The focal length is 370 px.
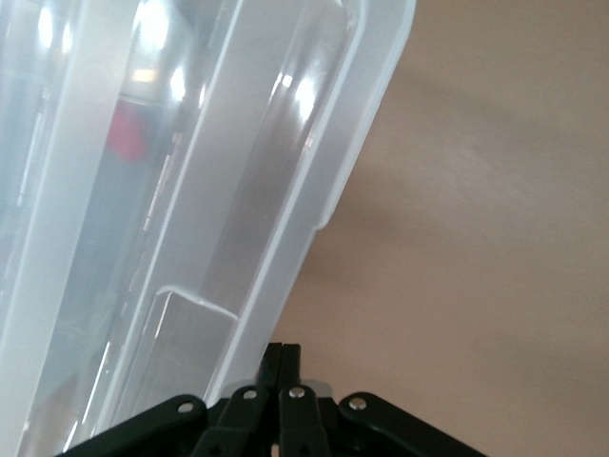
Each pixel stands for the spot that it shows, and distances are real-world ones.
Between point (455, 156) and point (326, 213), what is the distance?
0.622 feet

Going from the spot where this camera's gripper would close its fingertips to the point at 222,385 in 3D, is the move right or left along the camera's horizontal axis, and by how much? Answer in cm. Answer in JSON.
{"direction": "left", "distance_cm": 2.5}

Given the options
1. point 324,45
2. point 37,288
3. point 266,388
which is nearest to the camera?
point 266,388

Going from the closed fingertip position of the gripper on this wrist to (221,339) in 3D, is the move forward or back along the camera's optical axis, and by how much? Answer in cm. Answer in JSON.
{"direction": "forward", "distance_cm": 5.5}

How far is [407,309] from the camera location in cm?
31.2

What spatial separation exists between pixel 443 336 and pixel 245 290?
18.6cm

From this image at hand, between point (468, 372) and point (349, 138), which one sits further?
point (468, 372)

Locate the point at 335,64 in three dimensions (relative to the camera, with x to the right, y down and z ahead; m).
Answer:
(0.015, -0.088, 0.194)

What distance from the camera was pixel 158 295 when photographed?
0.719ft

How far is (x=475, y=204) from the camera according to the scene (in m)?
0.29

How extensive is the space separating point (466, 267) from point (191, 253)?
0.22 meters

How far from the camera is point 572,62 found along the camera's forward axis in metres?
0.27

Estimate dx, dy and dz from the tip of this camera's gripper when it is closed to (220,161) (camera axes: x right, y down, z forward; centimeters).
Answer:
(-3.7, -9.7, 3.8)

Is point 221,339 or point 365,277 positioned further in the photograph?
point 365,277

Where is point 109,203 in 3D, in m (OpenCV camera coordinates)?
(-0.135, -0.018, 0.251)

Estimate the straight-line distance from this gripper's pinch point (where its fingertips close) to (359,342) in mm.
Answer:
173

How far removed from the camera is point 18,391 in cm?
24.8

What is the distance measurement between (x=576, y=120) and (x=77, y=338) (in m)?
0.40

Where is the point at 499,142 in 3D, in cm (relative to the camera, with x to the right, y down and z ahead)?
(14.8, -6.8, 28.2)

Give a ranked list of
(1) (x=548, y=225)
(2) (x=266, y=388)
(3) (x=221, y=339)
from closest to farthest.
(2) (x=266, y=388) → (3) (x=221, y=339) → (1) (x=548, y=225)

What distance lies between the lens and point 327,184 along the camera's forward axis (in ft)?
0.46

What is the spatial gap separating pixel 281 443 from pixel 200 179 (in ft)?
0.49

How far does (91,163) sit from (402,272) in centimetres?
24.5

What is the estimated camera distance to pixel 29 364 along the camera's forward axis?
0.815 feet

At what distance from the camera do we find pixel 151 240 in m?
0.26

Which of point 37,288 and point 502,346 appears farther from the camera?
point 502,346

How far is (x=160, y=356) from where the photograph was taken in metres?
0.22
